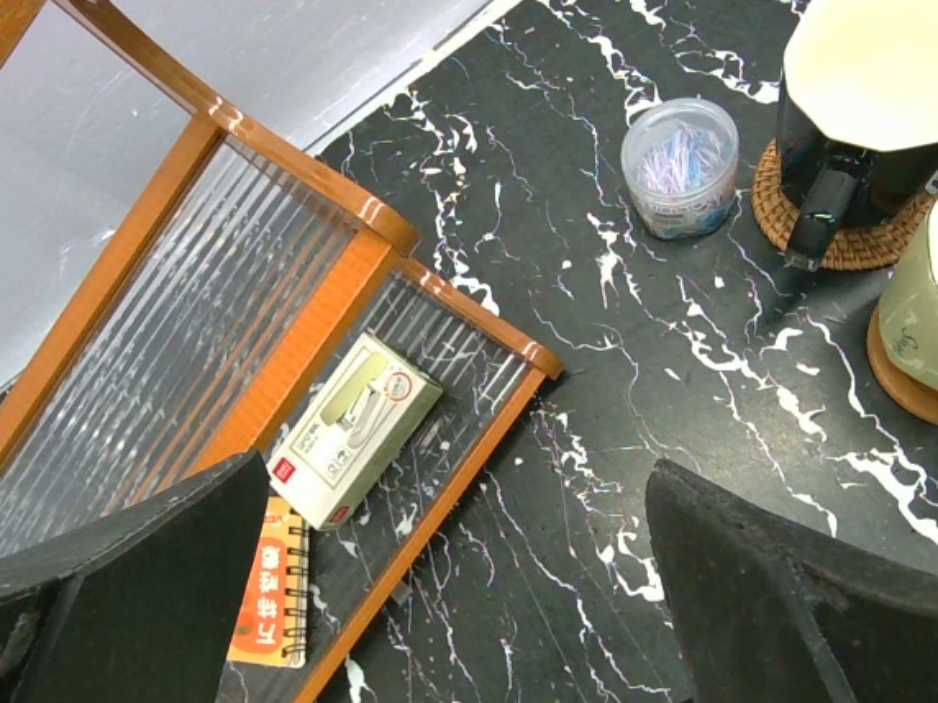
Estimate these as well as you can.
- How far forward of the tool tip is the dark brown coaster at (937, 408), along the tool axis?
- It's 113 millimetres.
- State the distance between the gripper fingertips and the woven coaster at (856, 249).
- About 299 millimetres.
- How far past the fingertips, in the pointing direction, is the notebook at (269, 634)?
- About 59 millimetres.
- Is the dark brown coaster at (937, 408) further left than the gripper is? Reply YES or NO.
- NO.
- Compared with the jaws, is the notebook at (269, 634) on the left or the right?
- I'd say left.
